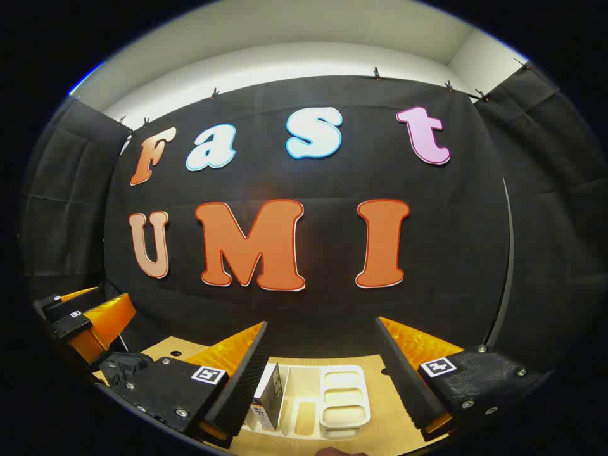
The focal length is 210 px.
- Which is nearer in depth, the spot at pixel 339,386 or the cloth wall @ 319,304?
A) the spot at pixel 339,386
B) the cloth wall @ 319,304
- A
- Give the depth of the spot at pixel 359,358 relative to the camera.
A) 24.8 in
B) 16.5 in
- A
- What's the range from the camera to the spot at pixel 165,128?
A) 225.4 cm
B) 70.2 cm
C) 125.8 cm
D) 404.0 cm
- B
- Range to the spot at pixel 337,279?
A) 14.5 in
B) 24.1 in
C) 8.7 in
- B
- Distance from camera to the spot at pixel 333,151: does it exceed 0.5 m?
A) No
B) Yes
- B
